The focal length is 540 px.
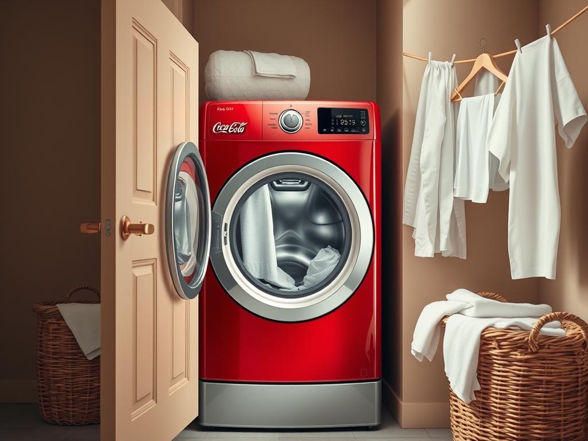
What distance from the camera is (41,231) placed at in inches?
106

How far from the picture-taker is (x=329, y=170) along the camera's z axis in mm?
2203

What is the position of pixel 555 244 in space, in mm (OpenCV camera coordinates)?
(832, 76, 1724)

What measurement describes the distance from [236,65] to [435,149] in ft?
3.03

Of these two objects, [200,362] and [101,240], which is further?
[200,362]

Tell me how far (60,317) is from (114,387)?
93 cm

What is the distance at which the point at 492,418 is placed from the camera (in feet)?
5.43

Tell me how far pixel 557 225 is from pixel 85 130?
217 centimetres

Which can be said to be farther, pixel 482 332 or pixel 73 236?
pixel 73 236

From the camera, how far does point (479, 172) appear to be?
1.97 metres

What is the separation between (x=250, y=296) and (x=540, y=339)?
42.7 inches

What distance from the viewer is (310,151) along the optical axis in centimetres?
222

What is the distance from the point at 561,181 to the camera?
206cm

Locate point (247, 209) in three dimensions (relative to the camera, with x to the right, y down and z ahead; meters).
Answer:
(-0.20, -0.05, 2.27)

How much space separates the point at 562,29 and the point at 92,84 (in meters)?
2.13

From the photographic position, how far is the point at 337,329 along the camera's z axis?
7.20 ft

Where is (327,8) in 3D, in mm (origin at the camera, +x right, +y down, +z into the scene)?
(176, -1130, 2895)

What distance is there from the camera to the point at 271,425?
85.4 inches

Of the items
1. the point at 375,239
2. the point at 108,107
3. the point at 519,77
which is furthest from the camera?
the point at 375,239

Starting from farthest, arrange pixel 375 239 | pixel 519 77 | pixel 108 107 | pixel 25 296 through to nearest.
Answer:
pixel 25 296, pixel 375 239, pixel 519 77, pixel 108 107

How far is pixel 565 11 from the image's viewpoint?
81.1 inches

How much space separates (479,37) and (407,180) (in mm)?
699

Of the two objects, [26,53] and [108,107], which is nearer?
[108,107]
